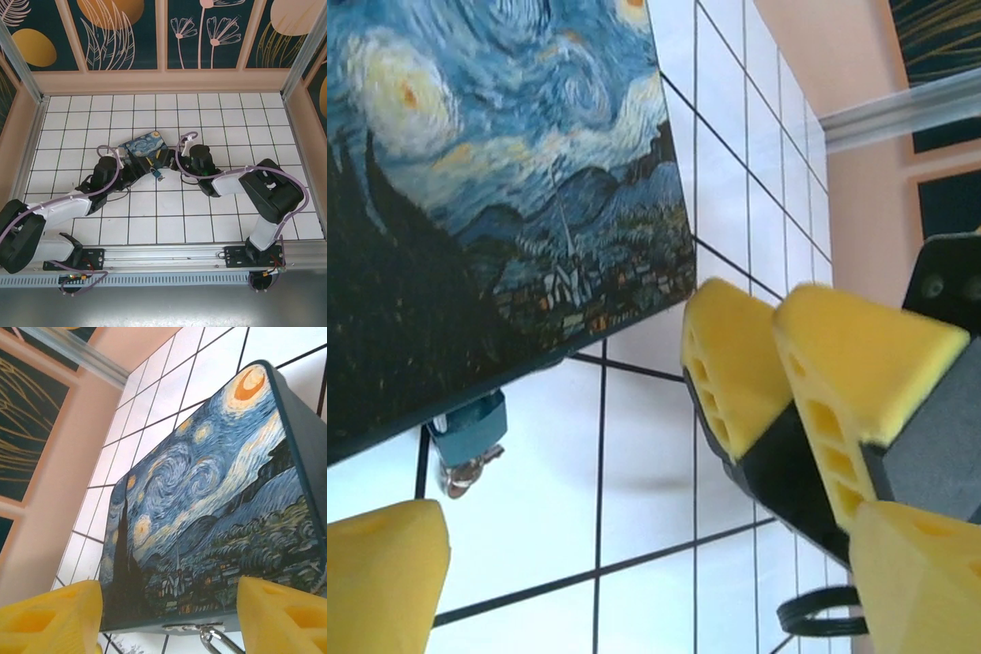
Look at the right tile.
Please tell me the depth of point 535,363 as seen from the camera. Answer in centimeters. 12.6 centimeters
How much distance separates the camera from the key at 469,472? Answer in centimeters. 19.1 centimeters
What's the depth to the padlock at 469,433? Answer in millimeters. 171 millimeters
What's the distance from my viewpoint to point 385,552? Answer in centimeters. 7.3 centimeters
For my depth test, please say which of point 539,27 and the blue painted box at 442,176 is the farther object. Point 539,27
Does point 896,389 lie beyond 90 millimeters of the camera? Yes
